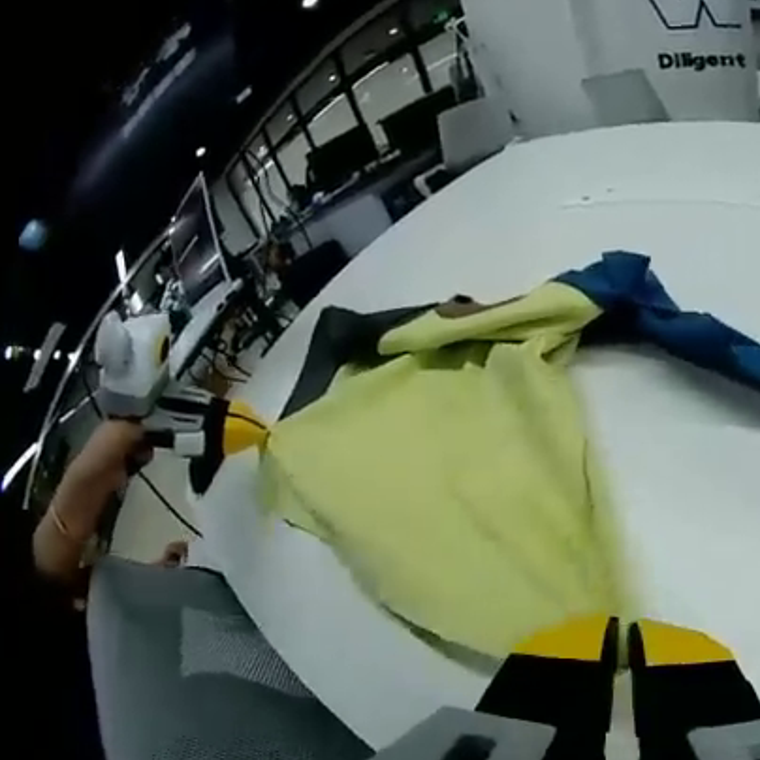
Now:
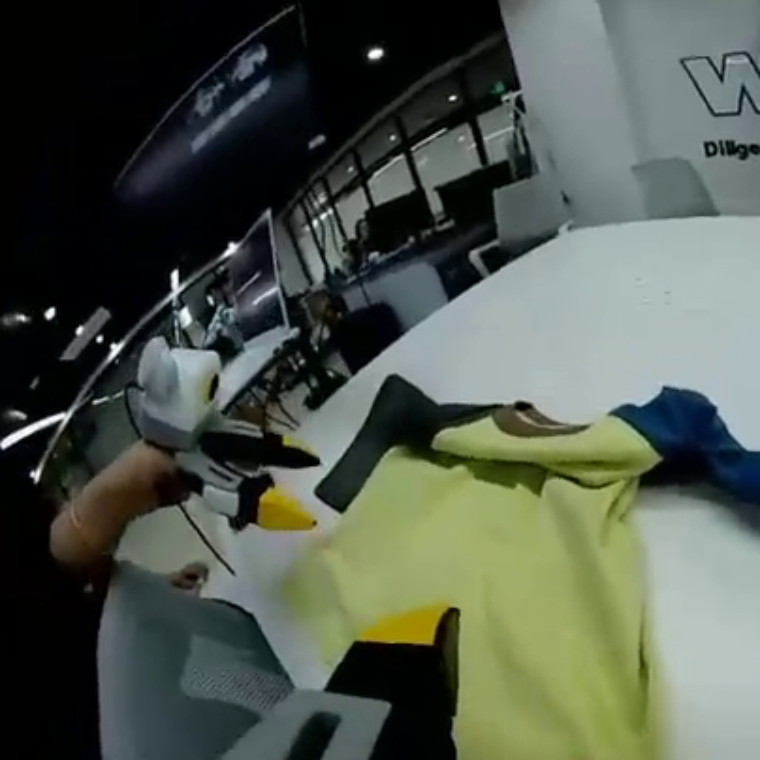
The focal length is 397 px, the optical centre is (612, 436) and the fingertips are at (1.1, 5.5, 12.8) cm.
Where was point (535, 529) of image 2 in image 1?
[481, 395]
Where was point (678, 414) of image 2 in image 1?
[616, 271]
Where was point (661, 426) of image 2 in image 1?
[600, 282]
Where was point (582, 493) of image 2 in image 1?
[524, 351]
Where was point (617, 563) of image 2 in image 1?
[560, 405]
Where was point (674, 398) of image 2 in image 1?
[613, 260]
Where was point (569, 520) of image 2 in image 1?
[512, 378]
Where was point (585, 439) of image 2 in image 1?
[526, 302]
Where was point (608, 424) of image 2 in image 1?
[548, 288]
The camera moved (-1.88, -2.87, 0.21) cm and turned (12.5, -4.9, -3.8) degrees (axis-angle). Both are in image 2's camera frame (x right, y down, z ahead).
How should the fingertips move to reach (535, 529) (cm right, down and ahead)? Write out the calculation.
Same point in image 1: (481, 395)
Lens distortion: too large to triangulate
Depth by eye ≈ 26.4 cm
Right of the camera ≈ -5.3 cm
Down from the camera ≈ 6.4 cm
From the fingertips = (right, down, depth) − fingertips = (-5.3, 6.4, 26.4) − (1.1, 5.5, 12.8) = (-6.4, 0.9, 13.6) cm
Between the fingers? no
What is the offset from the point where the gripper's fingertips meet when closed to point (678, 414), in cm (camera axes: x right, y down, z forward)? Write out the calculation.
Same point in image 1: (616, 271)
Lens distortion: too large to triangulate
Depth by eye ≈ 24.9 cm
Right of the camera = (x − centre x) × depth / focal length = (678 − 612) × 24.9 / 397 = 4.1 cm
Down from the camera = (y − centre y) × depth / focal length = (414 − 436) × 24.9 / 397 = -1.4 cm
From the fingertips = (right, down, depth) − fingertips = (4.1, -1.4, 24.9) − (1.1, 5.5, 12.8) = (3.0, -6.9, 12.1) cm
Between the fingers? no
